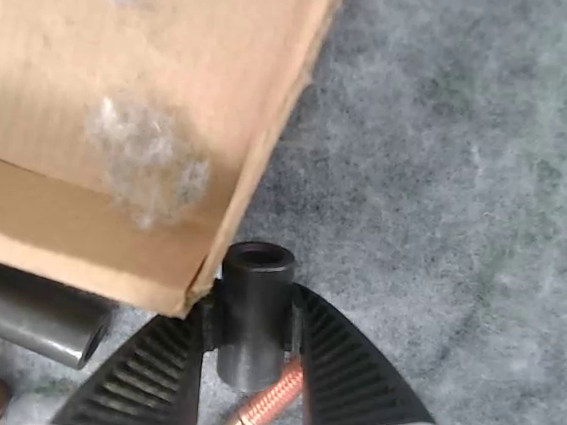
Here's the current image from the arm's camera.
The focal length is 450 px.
Prompt: What's the camera's distance to the cardboard box seen at (105, 103) in metres? Roughly is fine.
Response: Its depth is about 0.12 metres.

Prompt: How much distance separates the camera from the spot at pixel (138, 363) in metres? Roughly is fine.
Response: 0.09 metres from the camera.

Prompt: How much distance lies between the spot at pixel (523, 211) and the cardboard box seen at (105, 103), point to point in metres? Roughly is fine.
Response: Around 0.12 metres, point to point.

Prompt: What is the depth value of the spot at pixel (557, 361) in metres? Roughly is fine.
Response: The camera is 0.13 metres from the spot at pixel (557, 361).

